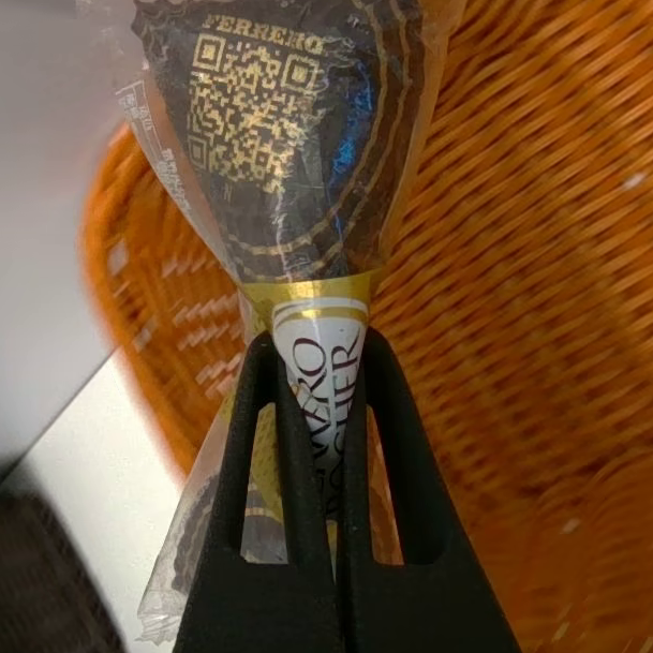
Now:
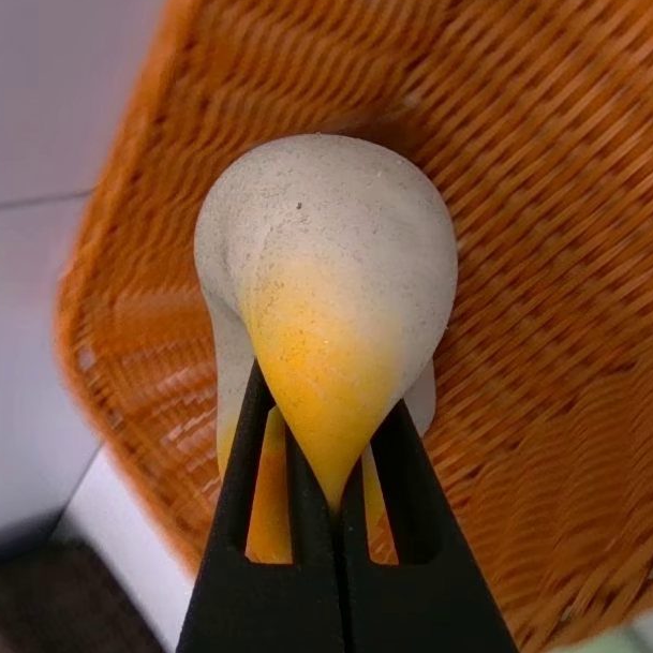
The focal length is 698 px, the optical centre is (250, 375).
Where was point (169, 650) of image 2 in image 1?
[124, 634]
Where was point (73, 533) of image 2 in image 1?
[28, 486]
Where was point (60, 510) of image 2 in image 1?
[18, 456]
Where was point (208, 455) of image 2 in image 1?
hidden
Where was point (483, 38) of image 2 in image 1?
out of view
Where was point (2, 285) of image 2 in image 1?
[38, 133]
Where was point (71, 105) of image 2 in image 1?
out of view
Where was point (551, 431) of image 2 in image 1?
out of view
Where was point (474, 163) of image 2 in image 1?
out of view
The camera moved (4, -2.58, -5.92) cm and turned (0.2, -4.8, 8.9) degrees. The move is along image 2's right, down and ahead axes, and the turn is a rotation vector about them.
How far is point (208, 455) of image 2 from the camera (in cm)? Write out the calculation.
Match in image 1: hidden, so can't triangulate
Depth by eye ≈ 29.8 cm
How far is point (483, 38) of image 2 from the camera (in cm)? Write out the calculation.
Match in image 1: out of view, so can't triangulate
Depth by eye ≈ 21.8 cm
